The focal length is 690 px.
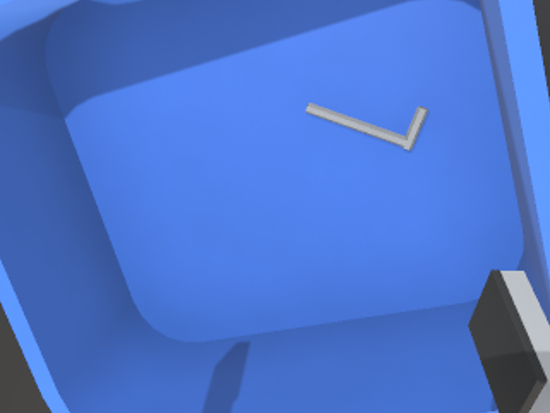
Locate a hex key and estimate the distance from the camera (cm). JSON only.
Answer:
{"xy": [372, 129], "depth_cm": 28.7}

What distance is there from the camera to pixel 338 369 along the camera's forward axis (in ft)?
0.935

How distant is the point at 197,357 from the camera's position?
32.9 centimetres

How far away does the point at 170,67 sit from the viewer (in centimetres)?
29.8

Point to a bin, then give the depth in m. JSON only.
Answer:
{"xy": [240, 203], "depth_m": 0.314}

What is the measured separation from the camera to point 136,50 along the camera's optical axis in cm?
29.8

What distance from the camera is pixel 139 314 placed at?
0.344 meters

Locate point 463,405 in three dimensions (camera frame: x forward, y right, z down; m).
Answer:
(0.242, 0.065, 0.069)

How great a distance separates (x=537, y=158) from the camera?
0.667 feet

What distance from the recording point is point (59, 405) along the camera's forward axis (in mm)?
270

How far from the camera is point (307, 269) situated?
0.319 meters
